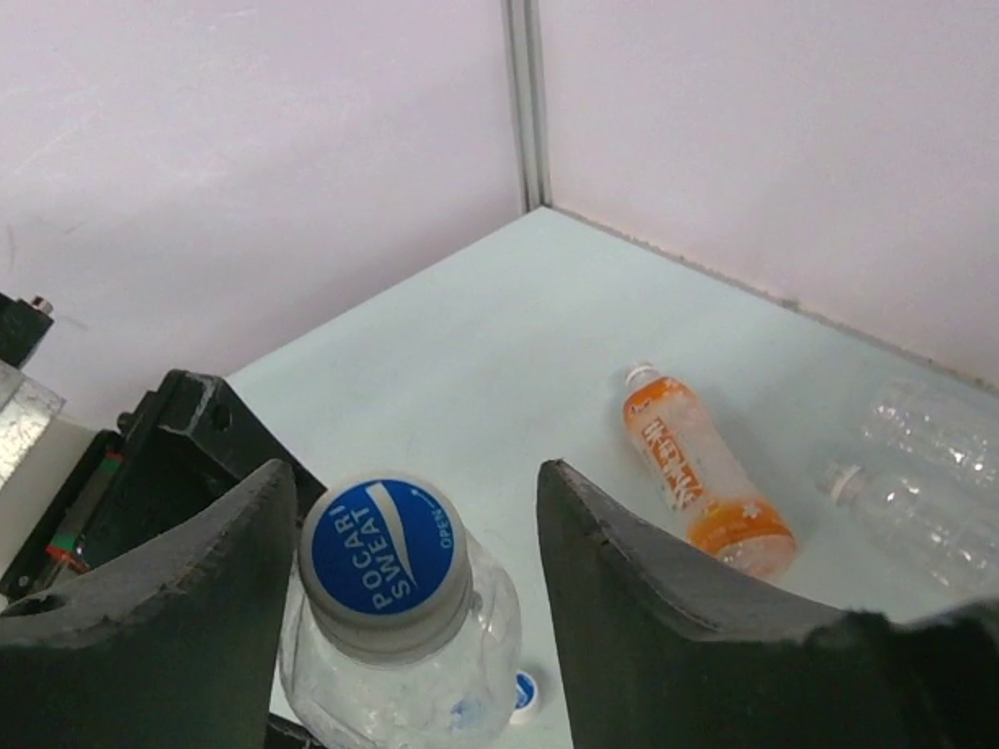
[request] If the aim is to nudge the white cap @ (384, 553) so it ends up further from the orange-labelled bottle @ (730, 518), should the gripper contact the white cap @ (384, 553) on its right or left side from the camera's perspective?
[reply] right
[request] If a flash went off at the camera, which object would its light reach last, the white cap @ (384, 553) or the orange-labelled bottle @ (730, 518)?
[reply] the orange-labelled bottle
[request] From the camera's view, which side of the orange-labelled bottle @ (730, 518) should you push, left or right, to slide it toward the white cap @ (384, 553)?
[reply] right
